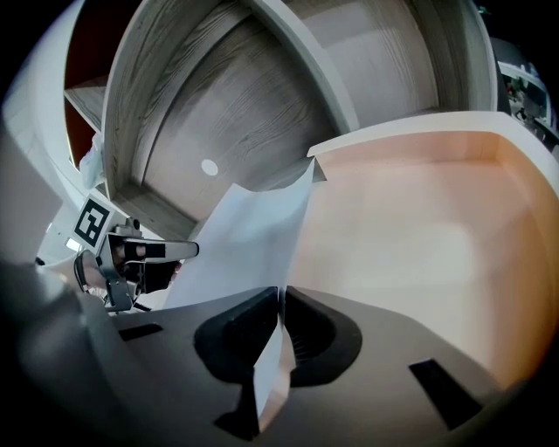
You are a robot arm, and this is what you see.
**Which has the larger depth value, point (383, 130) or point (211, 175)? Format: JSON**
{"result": "point (211, 175)"}

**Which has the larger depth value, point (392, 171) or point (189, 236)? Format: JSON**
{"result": "point (189, 236)"}

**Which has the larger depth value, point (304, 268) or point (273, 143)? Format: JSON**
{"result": "point (273, 143)"}

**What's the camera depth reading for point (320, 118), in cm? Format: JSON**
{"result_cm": 20.0}

